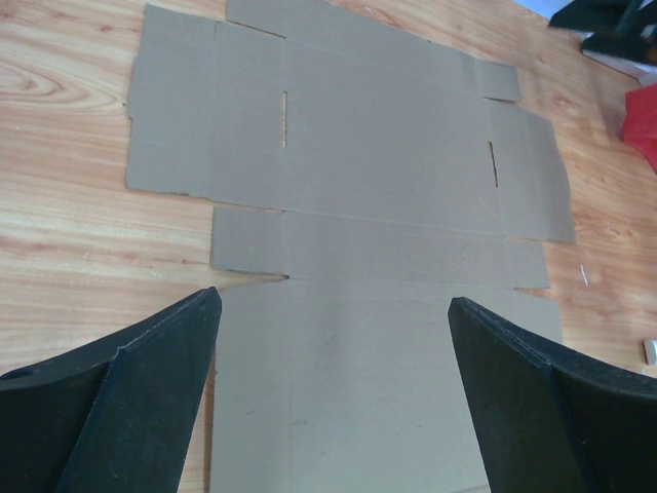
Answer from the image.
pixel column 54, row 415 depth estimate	2.5 in.
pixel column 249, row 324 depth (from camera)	12.2 in.
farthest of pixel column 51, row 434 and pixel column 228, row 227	Pixel column 228, row 227.
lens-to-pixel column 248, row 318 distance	12.2 in.
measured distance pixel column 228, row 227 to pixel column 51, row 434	10.5 in.
